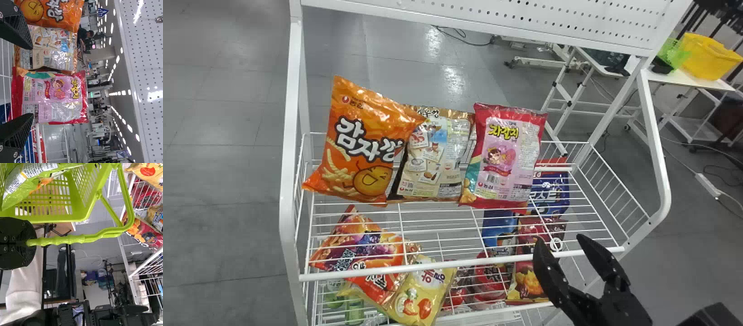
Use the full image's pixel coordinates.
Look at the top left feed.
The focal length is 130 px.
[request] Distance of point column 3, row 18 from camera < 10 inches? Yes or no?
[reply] Yes
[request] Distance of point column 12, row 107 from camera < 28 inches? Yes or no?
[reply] Yes
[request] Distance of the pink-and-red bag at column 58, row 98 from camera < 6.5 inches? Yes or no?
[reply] No
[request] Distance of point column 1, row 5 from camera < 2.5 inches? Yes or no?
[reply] No
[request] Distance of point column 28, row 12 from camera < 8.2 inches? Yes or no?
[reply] No
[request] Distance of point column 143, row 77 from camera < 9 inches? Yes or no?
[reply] No
